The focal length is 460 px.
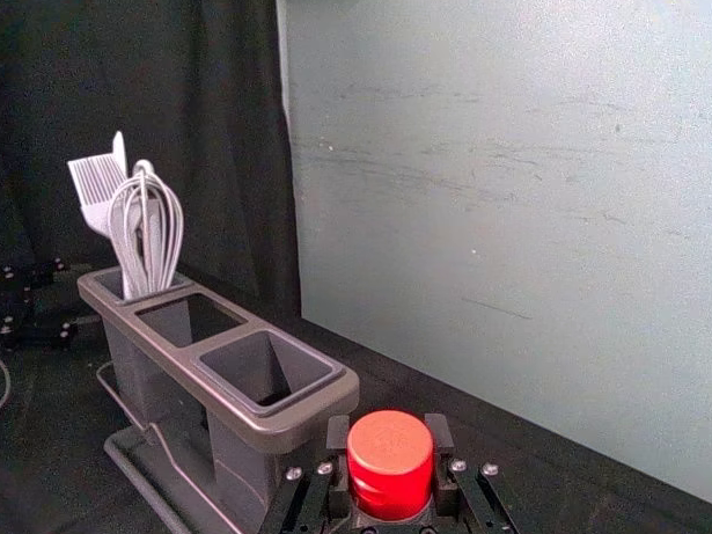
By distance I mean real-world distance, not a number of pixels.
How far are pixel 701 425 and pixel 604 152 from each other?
395 millimetres

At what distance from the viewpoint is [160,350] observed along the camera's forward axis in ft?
0.80

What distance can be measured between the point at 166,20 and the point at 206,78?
112 mm

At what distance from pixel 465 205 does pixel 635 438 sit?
43.6 cm

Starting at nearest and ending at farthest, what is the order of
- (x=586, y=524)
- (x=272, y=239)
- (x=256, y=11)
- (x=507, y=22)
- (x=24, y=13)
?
1. (x=586, y=524)
2. (x=507, y=22)
3. (x=24, y=13)
4. (x=256, y=11)
5. (x=272, y=239)

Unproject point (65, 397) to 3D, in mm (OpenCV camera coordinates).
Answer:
(-291, 131, 452)

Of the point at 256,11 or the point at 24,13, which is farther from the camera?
the point at 256,11

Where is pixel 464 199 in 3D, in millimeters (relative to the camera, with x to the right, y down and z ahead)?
(178, -110, 748)

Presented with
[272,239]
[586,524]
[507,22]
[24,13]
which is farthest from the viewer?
[272,239]

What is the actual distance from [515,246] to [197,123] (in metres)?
0.63

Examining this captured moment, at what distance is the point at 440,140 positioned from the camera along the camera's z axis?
745 mm

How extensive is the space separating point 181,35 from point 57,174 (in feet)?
1.07

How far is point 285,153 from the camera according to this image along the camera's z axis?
3.113 ft

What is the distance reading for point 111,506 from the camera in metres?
0.34

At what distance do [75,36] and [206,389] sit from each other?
0.77m

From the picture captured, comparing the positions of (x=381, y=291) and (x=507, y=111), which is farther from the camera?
(x=381, y=291)

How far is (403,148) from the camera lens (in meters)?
0.80

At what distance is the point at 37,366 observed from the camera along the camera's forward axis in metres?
0.50

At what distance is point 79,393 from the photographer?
459 mm

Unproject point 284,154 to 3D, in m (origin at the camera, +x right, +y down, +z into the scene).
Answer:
(-0.150, -0.234, 0.948)

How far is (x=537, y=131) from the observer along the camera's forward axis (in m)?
0.64

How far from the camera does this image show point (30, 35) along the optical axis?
2.255 ft

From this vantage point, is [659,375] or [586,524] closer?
[586,524]
